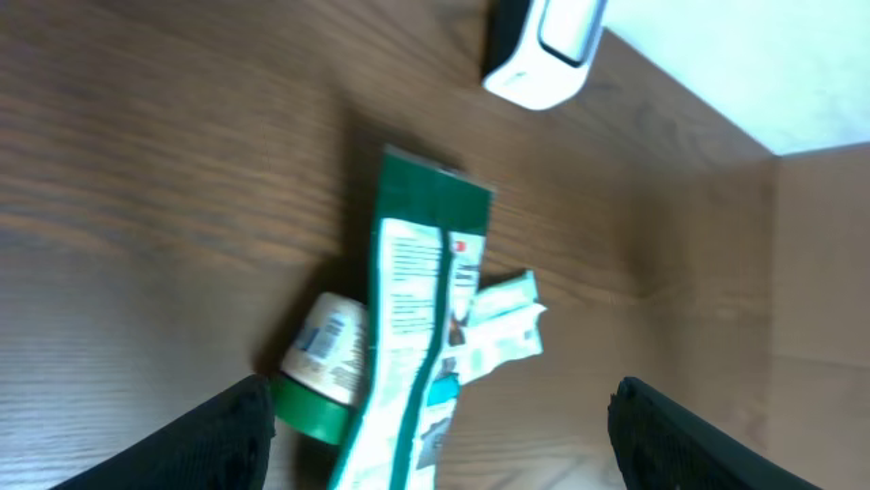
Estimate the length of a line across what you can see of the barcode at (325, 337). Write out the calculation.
Real size: about 2.9 cm
Edge pixels: (316, 357), (337, 314)
Apparent size = sqrt((337 - 316)^2 + (357 - 314)^2) = 48 px
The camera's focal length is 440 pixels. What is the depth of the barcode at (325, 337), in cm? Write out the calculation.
Distance = focal length * real size / apparent size = 440 * 2.9 / 48 = 26.6 cm
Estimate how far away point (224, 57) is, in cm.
29.4
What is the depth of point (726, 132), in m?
0.78
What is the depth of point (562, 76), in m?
0.41
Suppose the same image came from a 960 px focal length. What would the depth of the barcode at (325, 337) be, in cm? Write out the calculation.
Distance = focal length * real size / apparent size = 960 * 2.9 / 48 = 58.0 cm
